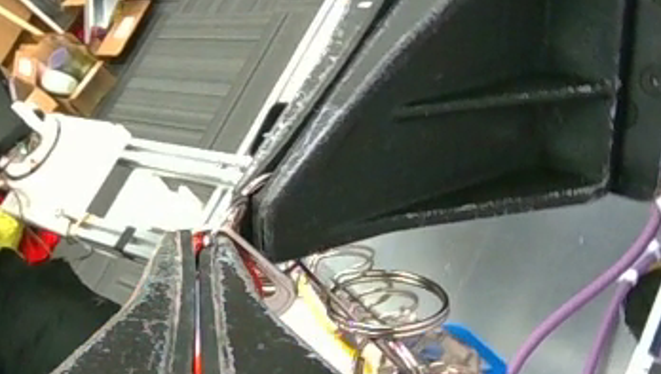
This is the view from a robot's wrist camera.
[request] Of the point at (x=219, y=112) and the point at (x=523, y=168), which has the smaller depth? Reply in plain English.
[reply] The point at (x=523, y=168) is nearer.
[request] Of the point at (x=261, y=205) and the point at (x=151, y=18), which has the smaller depth? Reply in plain English.
[reply] The point at (x=261, y=205) is nearer.
[request] Could you work out the distance between the point at (x=523, y=168) and the point at (x=261, y=205) in m? Reply in plain English.
[reply] Somewhere around 0.07 m.
[request] Estimate how far from the lens the point at (x=133, y=61) is. Report lengths in m. Reply in plain English.
[reply] Depth: 2.74 m.
[request] What distance is there between the point at (x=133, y=61) and the point at (x=73, y=56) in m? Reply in plain English.
[reply] 0.24 m or so.
[request] depth from camera for the point at (x=73, y=56)
Report lengths in m. Reply in plain English.
[reply] The camera is 2.79 m from the point at (x=73, y=56).
[request] Compute the depth of the point at (x=46, y=80) in camera coordinates. Report lengths in m. Reply in plain English.
[reply] Close to 2.70 m.
